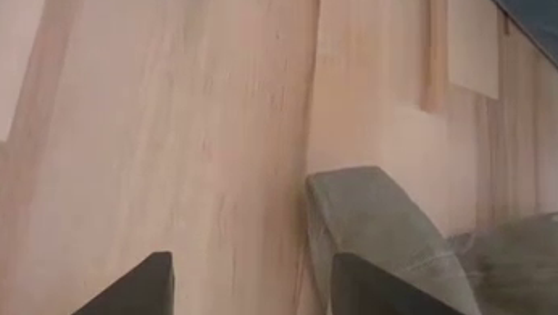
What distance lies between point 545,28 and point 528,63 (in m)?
0.025

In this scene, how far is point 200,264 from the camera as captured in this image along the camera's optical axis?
0.227m

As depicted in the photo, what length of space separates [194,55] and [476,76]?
189 millimetres

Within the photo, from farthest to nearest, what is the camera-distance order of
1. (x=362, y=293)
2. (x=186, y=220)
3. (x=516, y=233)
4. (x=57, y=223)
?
1. (x=516, y=233)
2. (x=186, y=220)
3. (x=57, y=223)
4. (x=362, y=293)

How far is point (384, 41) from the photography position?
0.319 m

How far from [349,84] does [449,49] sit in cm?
8.6

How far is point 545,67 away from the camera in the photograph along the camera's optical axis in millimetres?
385

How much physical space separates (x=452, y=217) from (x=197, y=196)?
0.497ft

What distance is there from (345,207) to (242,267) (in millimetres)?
53

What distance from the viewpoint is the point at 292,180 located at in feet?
0.858

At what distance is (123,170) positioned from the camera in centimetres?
22.1

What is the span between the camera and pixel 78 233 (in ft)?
0.671

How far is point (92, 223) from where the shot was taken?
20.9 cm

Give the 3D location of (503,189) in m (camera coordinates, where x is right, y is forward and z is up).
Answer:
(0.133, 0.331, -0.020)

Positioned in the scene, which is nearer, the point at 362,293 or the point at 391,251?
the point at 362,293

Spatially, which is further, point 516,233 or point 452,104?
point 452,104

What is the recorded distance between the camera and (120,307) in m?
0.074

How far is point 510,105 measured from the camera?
0.356 meters

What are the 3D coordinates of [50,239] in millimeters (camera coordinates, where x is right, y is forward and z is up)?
(-91, 199, -33)

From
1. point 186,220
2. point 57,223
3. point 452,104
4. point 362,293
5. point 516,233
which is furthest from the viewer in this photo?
point 452,104

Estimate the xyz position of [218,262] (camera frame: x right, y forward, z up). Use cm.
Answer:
(-2.7, 23.0, -4.7)

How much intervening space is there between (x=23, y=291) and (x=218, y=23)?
15.7 cm

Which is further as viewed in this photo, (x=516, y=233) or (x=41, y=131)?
(x=516, y=233)
